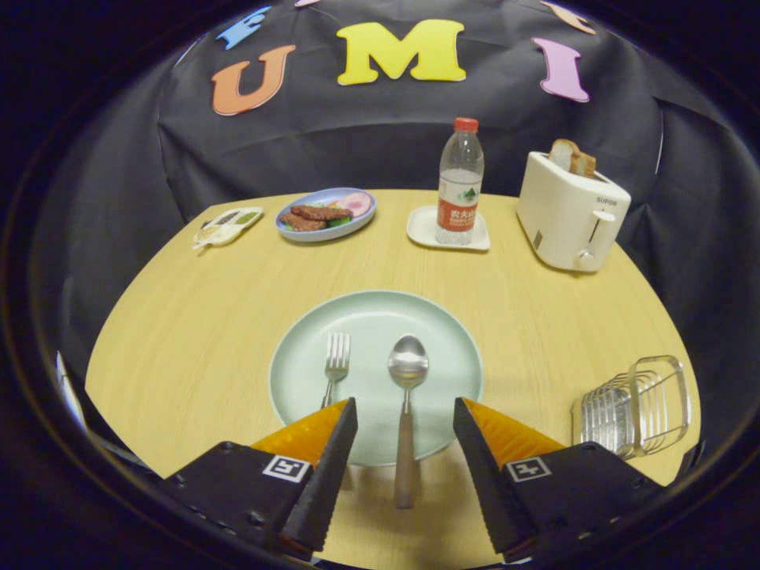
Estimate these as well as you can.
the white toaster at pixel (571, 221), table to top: 179 millimetres
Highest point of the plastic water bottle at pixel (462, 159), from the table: 224 millimetres
